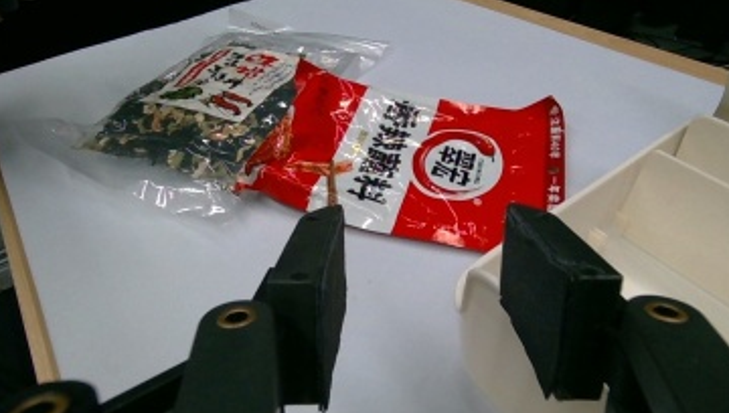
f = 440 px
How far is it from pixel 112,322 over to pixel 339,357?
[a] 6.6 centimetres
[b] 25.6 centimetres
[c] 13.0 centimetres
[c]
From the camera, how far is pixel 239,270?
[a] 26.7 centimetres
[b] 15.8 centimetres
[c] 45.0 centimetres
[a]
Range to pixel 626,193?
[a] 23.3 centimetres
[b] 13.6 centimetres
[a]
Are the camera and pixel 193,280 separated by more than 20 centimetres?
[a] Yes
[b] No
[a]
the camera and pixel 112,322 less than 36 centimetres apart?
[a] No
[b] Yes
[b]
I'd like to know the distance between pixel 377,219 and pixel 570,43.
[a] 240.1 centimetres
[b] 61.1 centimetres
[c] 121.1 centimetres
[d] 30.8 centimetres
[d]
